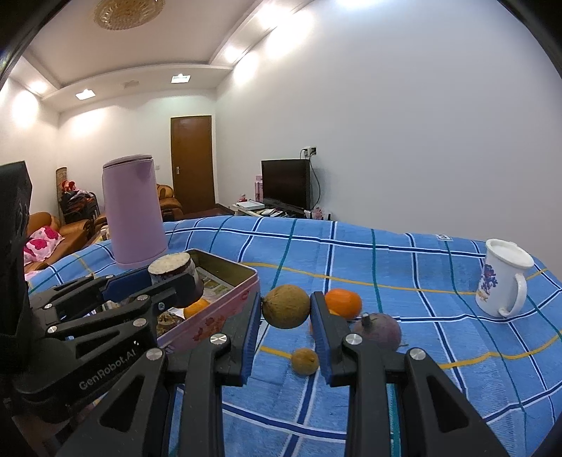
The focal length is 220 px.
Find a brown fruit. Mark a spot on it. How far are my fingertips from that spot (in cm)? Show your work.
Where the fingertips would meet: at (285, 301), depth ≈ 12.9 cm
Brown fruit: at (286, 306), depth ≈ 11.1 cm
Forward = object depth - fingertip depth = 11.1 - 12.9 = -1.8 cm
Right of the fingertips ≈ 0.0 cm
Down from the fingertips ≈ -0.3 cm
Straight-line distance = √(forward² + right² + down²) = √((-1.8)² + 0.0² + (-0.3)²) = 1.8 cm
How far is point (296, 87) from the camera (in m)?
1.730
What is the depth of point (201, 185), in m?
4.105
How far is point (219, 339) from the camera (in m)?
0.078
